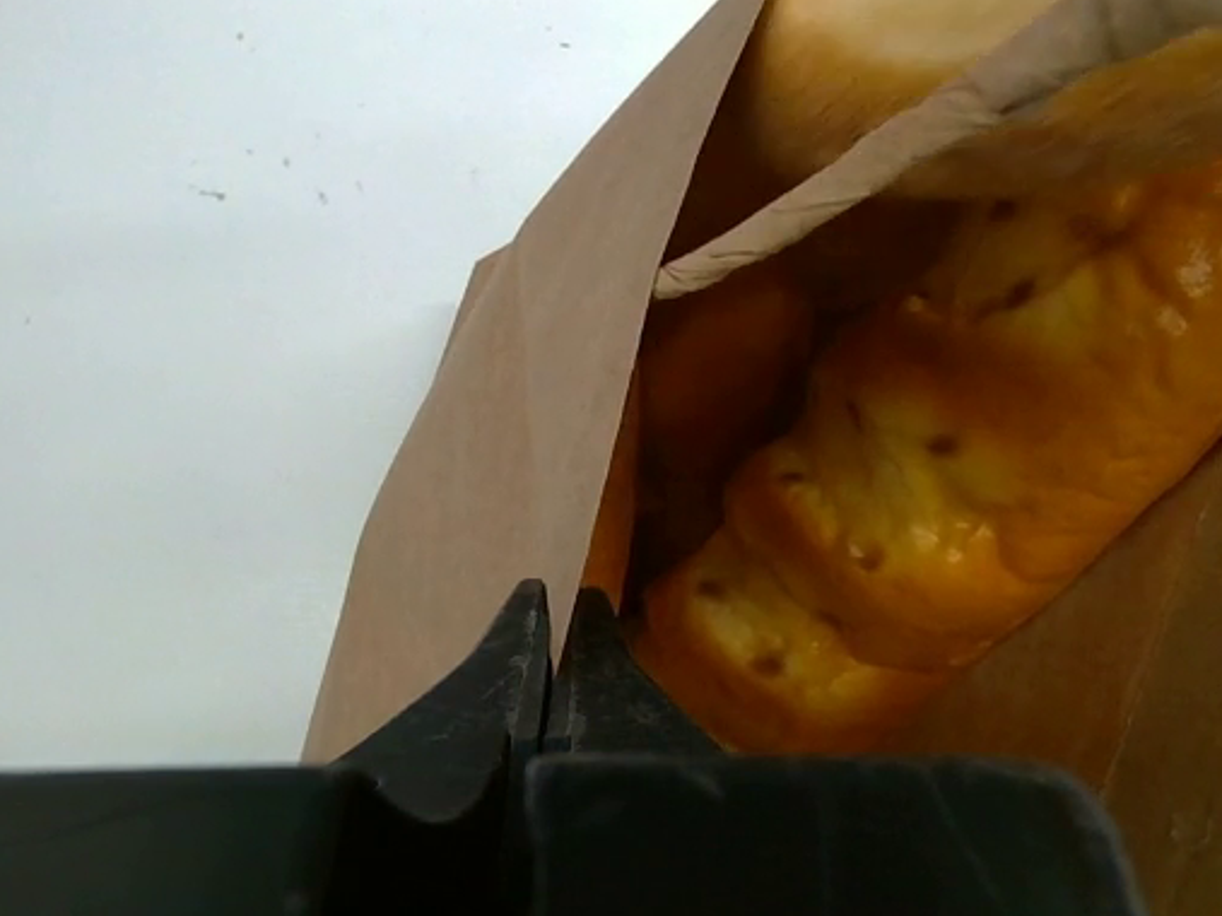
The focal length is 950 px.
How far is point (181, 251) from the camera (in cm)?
45.4
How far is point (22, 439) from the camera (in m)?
0.44
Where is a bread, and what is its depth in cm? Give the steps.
Location: (989, 427)
Edges: (897, 299), (1119, 530)
Size in pixels = √((1119 − 897)² + (530 − 299)²) = 320 px
Actual size ≈ 6.4 cm
Depth = focal length × actual size ÷ size in pixels = 950 × 6.4 ÷ 320 = 19.0 cm
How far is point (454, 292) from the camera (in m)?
0.44
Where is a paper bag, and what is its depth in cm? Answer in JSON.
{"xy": [1194, 676], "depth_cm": 18.6}
